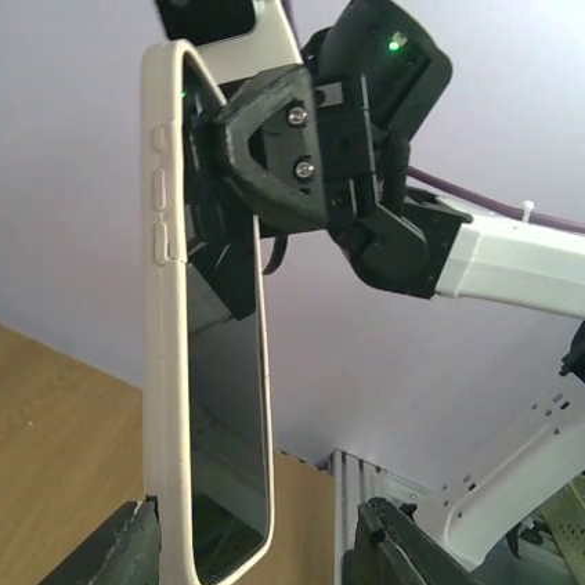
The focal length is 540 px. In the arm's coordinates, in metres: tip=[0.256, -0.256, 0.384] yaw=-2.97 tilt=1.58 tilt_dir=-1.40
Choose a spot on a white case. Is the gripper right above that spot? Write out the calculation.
White case: at (165, 401)
Spot straight below the gripper: below the picture
Gap right in the picture ≈ -0.021 m
Gap up in the picture ≈ 0.038 m
Picture right, in the arm's axes = (cos(yaw), sin(yaw)) = (cos(-2.97), sin(-2.97)) = (-0.985, -0.171)
Picture up, in the arm's axes = (-sin(yaw), cos(yaw)) = (0.171, -0.985)
Move = gap right × picture right + gap up × picture up = -0.021 × (-0.985, -0.171) + 0.038 × (0.171, -0.985) = (0.027, -0.034) m
Goal = tip + move = (0.256, -0.256) + (0.027, -0.034) = (0.283, -0.290) m
Length of the move = √(0.027² + (-0.034)²) = 0.043 m
Lined up (within 0.02 m)? 0.043 ≥ 0.02, so no
